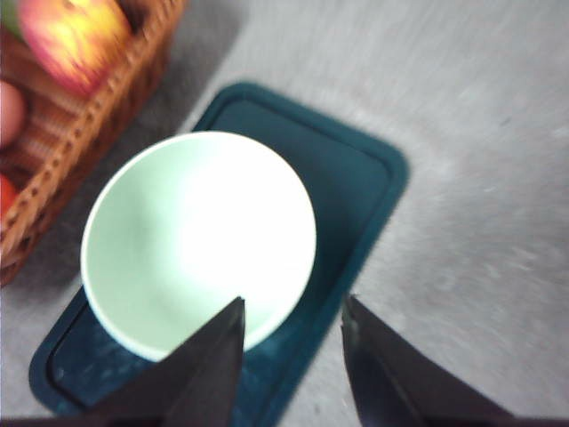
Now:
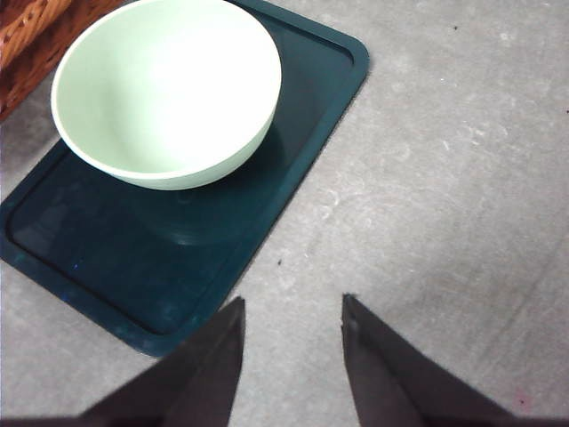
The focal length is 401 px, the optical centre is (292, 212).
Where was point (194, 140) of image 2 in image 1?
[226, 270]
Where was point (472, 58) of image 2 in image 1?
[523, 161]
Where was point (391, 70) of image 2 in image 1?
[432, 179]
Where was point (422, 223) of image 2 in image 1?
[470, 367]
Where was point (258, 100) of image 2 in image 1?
[291, 240]
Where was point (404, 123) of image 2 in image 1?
[448, 243]
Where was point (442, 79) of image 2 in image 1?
[489, 189]
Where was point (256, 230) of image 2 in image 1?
[293, 377]
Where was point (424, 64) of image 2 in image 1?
[469, 170]
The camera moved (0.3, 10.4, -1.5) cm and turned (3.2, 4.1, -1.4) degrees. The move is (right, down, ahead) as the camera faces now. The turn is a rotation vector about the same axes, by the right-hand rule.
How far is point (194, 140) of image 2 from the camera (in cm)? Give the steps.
Match in image 1: (226, 270)
Lens distortion: small
Without the rotation = (226, 270) rotated by (-3.2, -4.1, 1.4) degrees = (194, 292)
Shift in y = 292 - 140 = 152 px
Pixels from centre = 292 - 212 = 80 px
Depth = (focal length * move down - pixels from centre * move ahead) / shift = (401 * 10.4 - 80 * (-1.5)) / 152 = (4170.4 - (-120)) / 152 = 4290.4 / 152 = 28.2 cm
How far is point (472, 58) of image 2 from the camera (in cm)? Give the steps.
Match in image 1: (523, 161)
Lens distortion: small
Without the rotation = (523, 161) rotated by (-3.2, -4.1, 1.4) degrees = (486, 190)
Shift in y = 190 - 58 = 132 px
Pixels from centre = 190 - 212 = -22 px
Depth = (focal length * move down - pixels from centre * move ahead) / shift = (401 * 10.4 - (-22) * (-1.5)) / 132 = (4170.4 - 33) / 132 = 4137.4 / 132 = 31.3 cm
